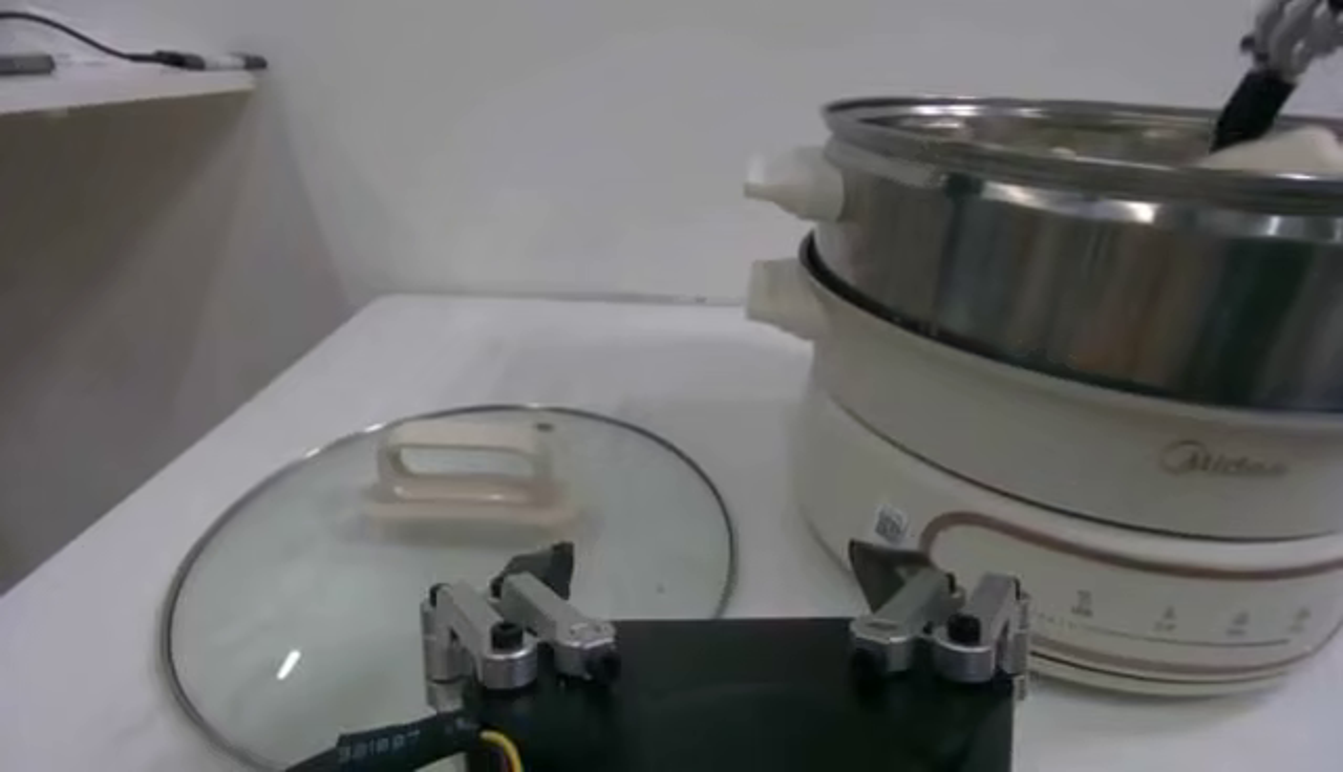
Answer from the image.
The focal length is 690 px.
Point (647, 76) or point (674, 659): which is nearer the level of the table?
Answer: point (674, 659)
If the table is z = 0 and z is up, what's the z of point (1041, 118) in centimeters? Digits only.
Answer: 21.0
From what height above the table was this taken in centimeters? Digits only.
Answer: 25.5
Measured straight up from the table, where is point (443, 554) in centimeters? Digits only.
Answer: 0.0
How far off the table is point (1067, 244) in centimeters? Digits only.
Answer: 19.4
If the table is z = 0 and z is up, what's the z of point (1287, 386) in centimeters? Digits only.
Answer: 15.9
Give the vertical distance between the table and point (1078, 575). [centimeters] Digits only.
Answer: 6.9
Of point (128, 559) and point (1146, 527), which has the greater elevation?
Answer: point (1146, 527)
